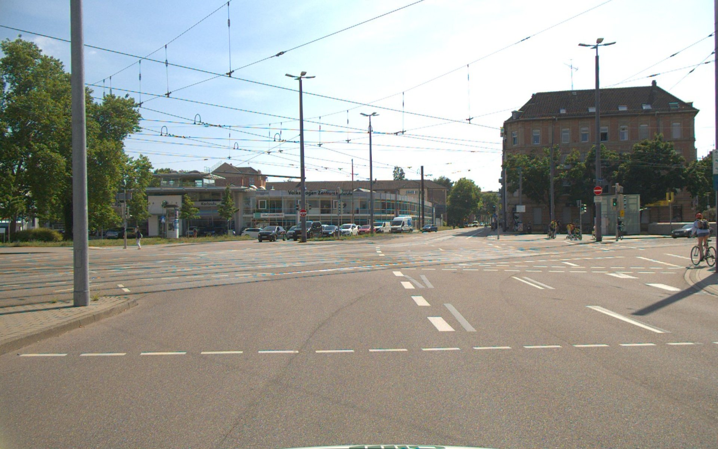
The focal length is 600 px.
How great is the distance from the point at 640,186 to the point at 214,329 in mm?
75670

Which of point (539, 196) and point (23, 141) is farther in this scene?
point (539, 196)

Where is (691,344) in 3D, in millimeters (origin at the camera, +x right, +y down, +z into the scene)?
(4417, 1590, 8163)

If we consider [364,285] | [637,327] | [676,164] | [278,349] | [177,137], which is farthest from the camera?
[676,164]

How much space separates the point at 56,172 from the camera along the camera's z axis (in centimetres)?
5791

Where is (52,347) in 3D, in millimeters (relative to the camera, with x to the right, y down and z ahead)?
(-3988, 1534, 7701)

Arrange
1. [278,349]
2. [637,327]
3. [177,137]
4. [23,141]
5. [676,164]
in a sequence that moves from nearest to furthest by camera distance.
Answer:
[278,349], [637,327], [177,137], [23,141], [676,164]

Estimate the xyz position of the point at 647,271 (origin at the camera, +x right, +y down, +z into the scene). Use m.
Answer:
(9.29, 1.57, 19.88)

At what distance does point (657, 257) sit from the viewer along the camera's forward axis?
2605cm

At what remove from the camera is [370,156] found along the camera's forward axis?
73773mm

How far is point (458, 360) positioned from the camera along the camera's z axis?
732 cm

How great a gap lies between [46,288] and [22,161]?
51057 millimetres

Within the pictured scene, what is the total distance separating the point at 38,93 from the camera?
58.3 m

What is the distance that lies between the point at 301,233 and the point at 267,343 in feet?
168

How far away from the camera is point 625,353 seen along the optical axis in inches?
299

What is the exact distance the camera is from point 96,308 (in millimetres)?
10521

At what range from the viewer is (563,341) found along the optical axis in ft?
27.7

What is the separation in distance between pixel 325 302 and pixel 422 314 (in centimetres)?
236

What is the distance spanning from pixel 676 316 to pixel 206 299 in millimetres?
9135

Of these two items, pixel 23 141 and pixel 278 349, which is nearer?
pixel 278 349

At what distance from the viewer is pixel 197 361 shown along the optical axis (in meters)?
7.05

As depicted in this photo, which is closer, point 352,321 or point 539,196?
point 352,321

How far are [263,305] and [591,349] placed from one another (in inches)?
254
